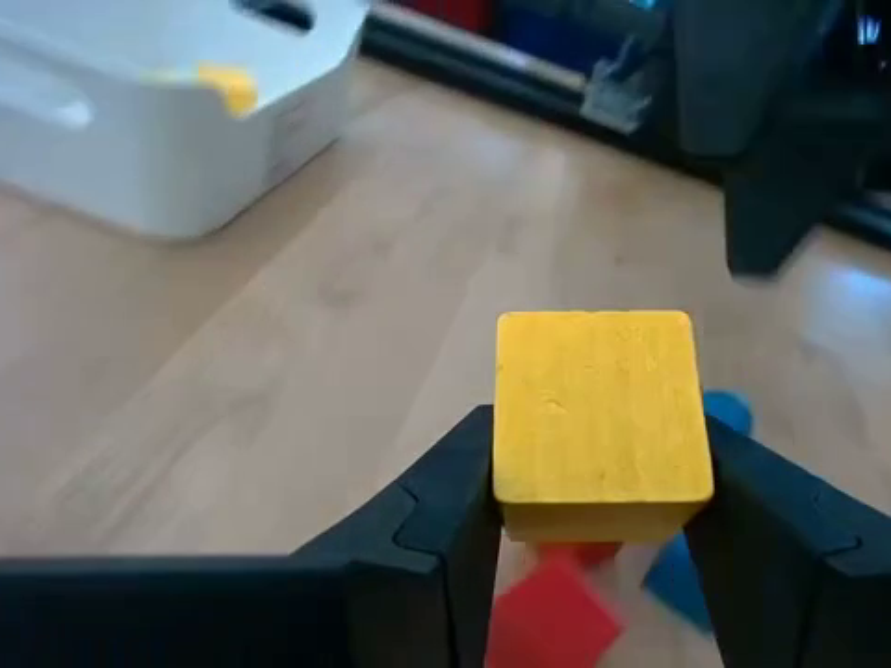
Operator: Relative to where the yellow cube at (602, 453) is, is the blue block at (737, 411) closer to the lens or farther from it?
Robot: Farther
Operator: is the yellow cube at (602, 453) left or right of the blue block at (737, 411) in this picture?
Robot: Left
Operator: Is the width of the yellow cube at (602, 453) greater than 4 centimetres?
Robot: Nope
